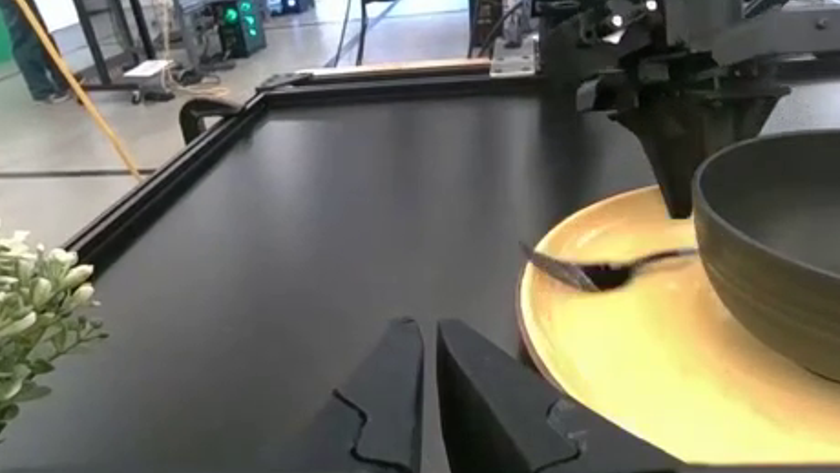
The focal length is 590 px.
What distance is the plate at pixel x=629, y=389 from the camera at? Round it. Answer in a sentence. -> The depth is 26 cm.
Is the plate at pixel x=629, y=389 leftward or rightward of the gripper? Tell me briefly. -> Right, judging by the image.
In this camera frame, is the plate at pixel x=629, y=389 above or below where the gripper is pointing, i.e. should it move up or down? Answer in a sentence. -> Nudge it down.
